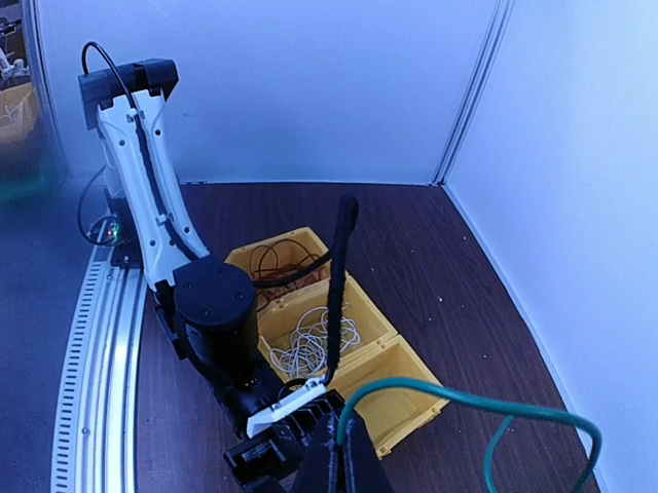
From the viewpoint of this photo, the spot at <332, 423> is 0.084 metres away.
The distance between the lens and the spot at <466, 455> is 0.425 metres.
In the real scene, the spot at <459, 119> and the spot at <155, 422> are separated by 0.924 metres, point to point.
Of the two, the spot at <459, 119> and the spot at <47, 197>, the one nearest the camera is the spot at <47, 197>.
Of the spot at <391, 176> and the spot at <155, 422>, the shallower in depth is the spot at <155, 422>.
